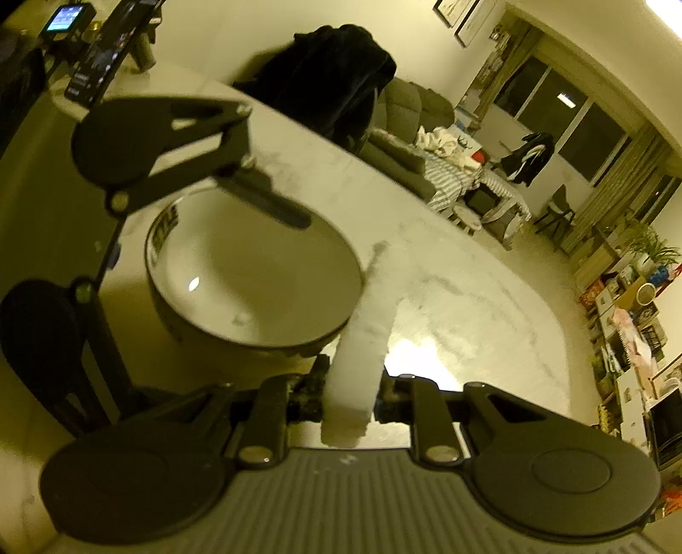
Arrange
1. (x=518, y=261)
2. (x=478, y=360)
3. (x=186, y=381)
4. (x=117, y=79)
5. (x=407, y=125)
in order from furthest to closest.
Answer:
(x=518, y=261), (x=407, y=125), (x=117, y=79), (x=478, y=360), (x=186, y=381)

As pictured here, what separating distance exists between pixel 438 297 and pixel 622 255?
4.024 metres

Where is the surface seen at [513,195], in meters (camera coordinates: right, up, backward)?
(1.576, 0.878, -2.774)

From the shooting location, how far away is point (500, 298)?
0.392m

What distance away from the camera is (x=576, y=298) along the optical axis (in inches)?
118.55

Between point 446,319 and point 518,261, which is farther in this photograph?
point 518,261

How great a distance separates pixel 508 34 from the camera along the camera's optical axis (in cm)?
272.9

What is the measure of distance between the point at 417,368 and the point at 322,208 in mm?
199

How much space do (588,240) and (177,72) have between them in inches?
190.58

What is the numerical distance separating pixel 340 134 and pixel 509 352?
0.986 meters

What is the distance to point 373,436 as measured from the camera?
7.48 inches

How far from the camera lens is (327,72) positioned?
0.870 meters

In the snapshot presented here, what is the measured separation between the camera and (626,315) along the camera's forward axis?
6.848 ft

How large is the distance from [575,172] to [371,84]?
412.2 cm

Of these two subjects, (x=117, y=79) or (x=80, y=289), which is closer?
(x=80, y=289)

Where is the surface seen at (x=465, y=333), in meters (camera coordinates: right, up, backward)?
(0.114, -0.050, -0.310)

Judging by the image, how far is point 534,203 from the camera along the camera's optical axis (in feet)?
13.174

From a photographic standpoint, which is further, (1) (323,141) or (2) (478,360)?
(1) (323,141)

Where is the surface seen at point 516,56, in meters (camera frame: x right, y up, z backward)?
(2.294, 3.204, -3.187)

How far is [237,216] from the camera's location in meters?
0.194

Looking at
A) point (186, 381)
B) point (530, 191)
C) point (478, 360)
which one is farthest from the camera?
point (530, 191)

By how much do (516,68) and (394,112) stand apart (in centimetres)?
311.3

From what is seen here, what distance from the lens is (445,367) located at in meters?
0.263
